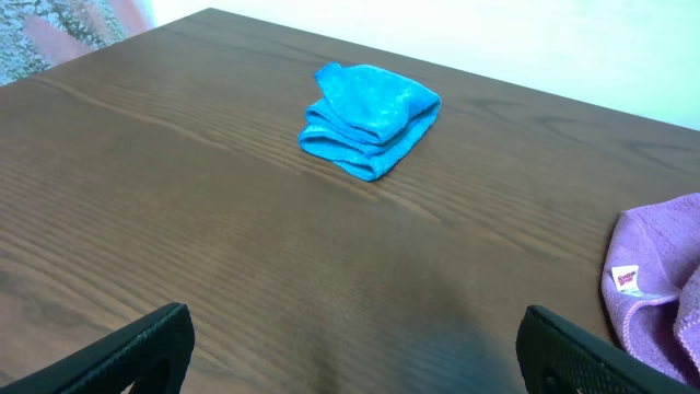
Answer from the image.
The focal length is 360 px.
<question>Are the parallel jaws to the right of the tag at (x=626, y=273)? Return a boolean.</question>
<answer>False</answer>
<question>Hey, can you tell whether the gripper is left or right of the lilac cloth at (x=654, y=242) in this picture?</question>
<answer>Left</answer>
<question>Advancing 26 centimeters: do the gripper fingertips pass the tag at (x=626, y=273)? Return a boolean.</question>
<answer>True</answer>
